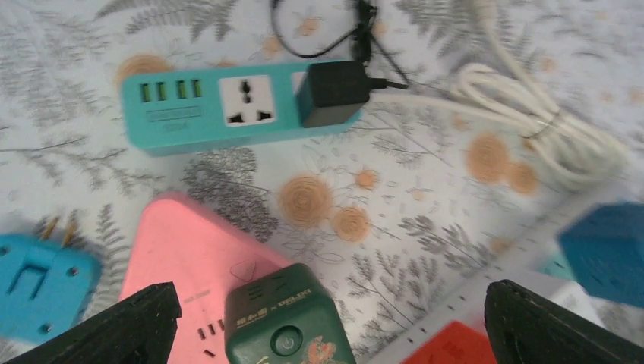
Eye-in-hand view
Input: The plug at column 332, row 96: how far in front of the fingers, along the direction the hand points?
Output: Around 117 millimeters forward.
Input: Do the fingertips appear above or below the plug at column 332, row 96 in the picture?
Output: The fingertips appear below the plug at column 332, row 96 in the picture.
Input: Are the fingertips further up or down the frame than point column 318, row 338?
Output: The fingertips are further up in the frame.
